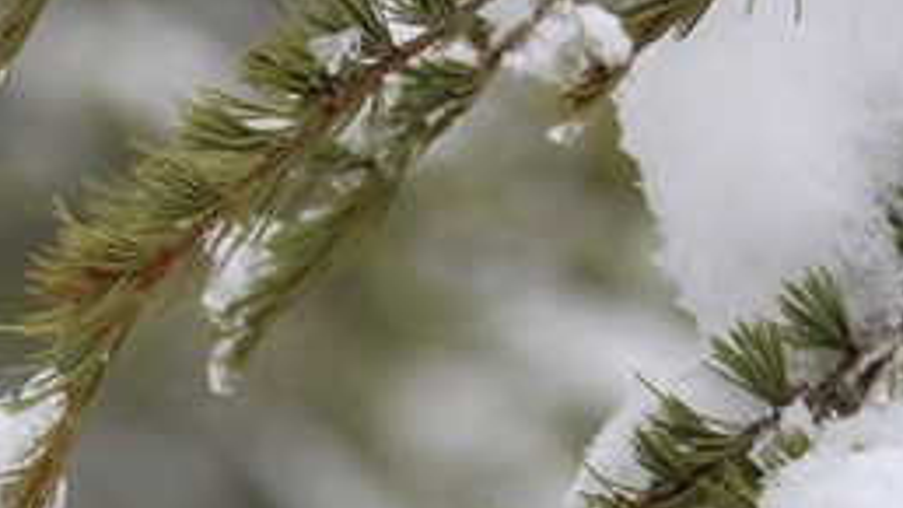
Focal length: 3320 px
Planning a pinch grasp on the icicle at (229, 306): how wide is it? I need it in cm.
1.0 centimetres.
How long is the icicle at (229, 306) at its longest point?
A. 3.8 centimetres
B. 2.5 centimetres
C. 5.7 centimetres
A. 3.8 centimetres
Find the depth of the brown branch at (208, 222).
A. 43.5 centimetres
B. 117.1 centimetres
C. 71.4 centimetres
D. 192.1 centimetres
C. 71.4 centimetres
